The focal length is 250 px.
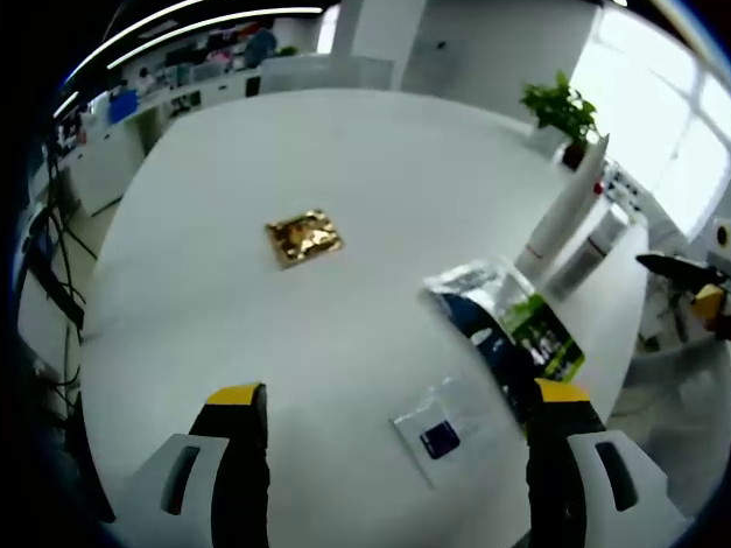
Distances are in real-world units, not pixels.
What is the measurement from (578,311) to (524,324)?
0.361 ft

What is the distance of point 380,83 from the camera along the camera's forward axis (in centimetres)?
144.4

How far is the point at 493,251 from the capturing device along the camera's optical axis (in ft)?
0.823

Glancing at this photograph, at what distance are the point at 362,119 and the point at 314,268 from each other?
0.453m

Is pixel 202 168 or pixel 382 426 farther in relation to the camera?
pixel 202 168

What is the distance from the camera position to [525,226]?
298 millimetres

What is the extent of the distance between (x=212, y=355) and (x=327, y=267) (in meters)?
0.119

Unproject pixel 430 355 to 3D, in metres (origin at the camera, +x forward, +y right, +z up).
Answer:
(0.169, 0.047, -0.059)

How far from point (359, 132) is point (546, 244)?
39.0cm

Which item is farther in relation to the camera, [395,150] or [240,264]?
[395,150]

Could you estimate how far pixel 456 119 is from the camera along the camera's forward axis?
0.664 meters

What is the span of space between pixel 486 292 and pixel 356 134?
14.76 inches

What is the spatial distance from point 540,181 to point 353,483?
64.0cm

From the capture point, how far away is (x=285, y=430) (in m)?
0.126

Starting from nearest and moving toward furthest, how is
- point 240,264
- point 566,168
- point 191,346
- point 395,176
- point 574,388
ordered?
1. point 574,388
2. point 191,346
3. point 240,264
4. point 395,176
5. point 566,168

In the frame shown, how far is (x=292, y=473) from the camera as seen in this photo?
0.108 m

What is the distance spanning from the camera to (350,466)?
116 mm

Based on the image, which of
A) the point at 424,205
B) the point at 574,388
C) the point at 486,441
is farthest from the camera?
the point at 424,205

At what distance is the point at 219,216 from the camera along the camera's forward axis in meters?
0.238

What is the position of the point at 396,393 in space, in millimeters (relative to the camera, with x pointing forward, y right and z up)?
(149, 20, -79)

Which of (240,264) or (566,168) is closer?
(240,264)

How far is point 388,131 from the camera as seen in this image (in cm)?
45.5

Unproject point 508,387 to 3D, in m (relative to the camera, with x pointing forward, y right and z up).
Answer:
(0.151, 0.108, -0.087)
